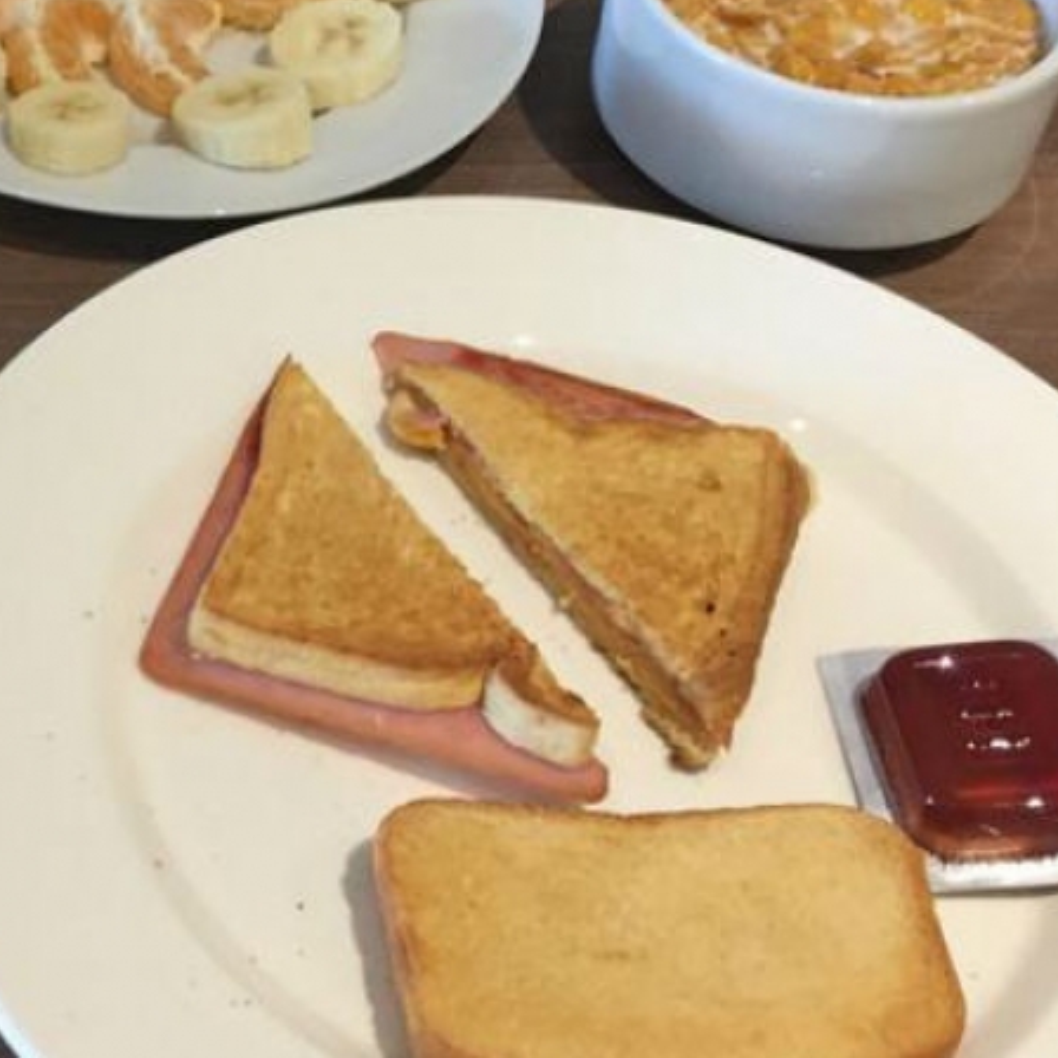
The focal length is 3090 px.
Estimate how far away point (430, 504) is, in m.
0.714
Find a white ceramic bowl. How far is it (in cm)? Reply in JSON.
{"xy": [804, 123], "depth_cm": 75.3}
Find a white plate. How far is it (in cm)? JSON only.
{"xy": [157, 166], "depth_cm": 77.6}
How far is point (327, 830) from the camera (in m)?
0.639
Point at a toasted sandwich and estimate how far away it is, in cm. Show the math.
Pixel: (355, 617)
Opposite edges: (213, 497), (593, 799)
Size in pixels = sqrt((593 - 213)**2 + (799 - 497)**2) = 485 px
True size ~ 10.4 cm
Depth = focal length * true size / size in pixels = 3090 * 10.4 / 485 = 66.3 cm
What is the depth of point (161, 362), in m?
0.715
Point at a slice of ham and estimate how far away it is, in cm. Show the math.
Pixel: (334, 707)
Opposite edges: (173, 577), (598, 799)
Size in pixels = sqrt((598 - 173)**2 + (799 - 577)**2) = 479 px
True size ~ 10.2 cm
Depth = focal length * true size / size in pixels = 3090 * 10.2 / 479 = 65.8 cm
